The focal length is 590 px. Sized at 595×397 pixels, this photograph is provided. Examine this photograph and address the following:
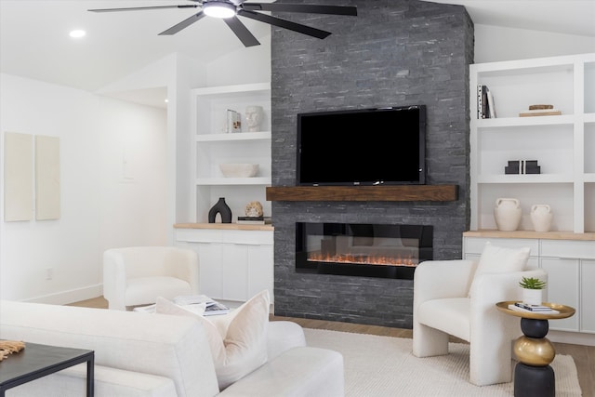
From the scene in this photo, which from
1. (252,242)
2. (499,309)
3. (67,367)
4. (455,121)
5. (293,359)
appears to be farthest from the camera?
(252,242)

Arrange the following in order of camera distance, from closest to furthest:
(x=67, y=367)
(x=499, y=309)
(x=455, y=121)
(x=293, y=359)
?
(x=67, y=367)
(x=293, y=359)
(x=499, y=309)
(x=455, y=121)

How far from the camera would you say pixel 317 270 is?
5.51m

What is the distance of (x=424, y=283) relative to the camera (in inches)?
162

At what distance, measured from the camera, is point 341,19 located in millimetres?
5363

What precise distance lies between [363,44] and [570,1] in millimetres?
1706

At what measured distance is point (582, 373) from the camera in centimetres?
383

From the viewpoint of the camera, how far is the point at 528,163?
4.97m

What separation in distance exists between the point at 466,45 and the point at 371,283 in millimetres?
2201

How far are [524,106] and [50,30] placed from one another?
13.6 feet

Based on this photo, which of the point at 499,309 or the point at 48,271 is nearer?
the point at 499,309

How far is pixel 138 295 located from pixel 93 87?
9.45 feet

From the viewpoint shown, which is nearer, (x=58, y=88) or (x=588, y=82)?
(x=588, y=82)

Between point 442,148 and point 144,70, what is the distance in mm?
3323

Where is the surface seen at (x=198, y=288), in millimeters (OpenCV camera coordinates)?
(-844, 769, 5020)

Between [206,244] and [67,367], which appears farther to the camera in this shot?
[206,244]

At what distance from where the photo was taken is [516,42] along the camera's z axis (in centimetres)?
521

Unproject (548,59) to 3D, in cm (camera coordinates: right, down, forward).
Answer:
(205, -114, 480)

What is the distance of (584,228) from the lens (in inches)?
196

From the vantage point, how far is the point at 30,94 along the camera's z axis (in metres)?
5.84

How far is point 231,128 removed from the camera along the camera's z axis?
246 inches

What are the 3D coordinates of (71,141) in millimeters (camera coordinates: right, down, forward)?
(-2440, -611, 6344)

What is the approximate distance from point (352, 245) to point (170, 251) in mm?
1649
